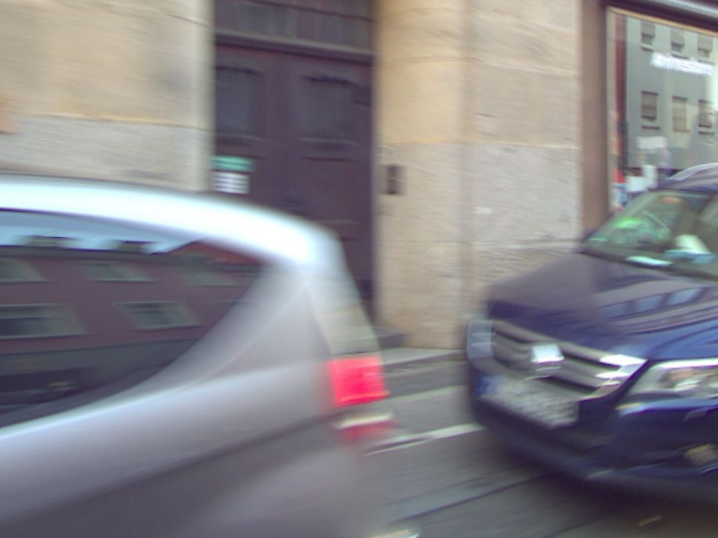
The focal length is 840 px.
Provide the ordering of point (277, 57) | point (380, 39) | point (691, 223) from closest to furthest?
1. point (691, 223)
2. point (277, 57)
3. point (380, 39)

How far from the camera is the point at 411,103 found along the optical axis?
23.7 ft

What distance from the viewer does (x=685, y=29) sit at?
34.0ft

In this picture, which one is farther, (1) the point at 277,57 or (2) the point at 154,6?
(1) the point at 277,57

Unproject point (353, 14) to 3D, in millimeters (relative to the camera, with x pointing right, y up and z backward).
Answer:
(-53, 2197, -7333)

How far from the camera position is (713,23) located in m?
10.2

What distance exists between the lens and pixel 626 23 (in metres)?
10.3

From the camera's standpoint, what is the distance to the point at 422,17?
710 cm

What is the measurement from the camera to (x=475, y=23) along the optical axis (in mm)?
7101

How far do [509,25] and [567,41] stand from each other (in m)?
0.80

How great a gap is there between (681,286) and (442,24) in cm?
351

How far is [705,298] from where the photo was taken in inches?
161

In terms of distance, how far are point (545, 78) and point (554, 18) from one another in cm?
57

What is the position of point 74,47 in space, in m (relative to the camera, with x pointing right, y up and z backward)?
(-1.74, 1.30, -4.98)

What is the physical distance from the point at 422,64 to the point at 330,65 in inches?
31.5

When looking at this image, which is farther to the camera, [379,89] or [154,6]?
[379,89]

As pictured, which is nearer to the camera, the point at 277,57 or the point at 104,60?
the point at 104,60

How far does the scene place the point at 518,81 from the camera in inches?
294

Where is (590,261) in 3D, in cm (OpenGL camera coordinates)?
(132, 5, -480)

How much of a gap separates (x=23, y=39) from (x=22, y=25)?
3.3 inches

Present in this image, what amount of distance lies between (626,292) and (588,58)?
5295 mm

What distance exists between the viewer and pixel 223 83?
21.5 ft

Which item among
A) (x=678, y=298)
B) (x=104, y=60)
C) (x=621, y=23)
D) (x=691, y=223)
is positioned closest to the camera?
(x=678, y=298)
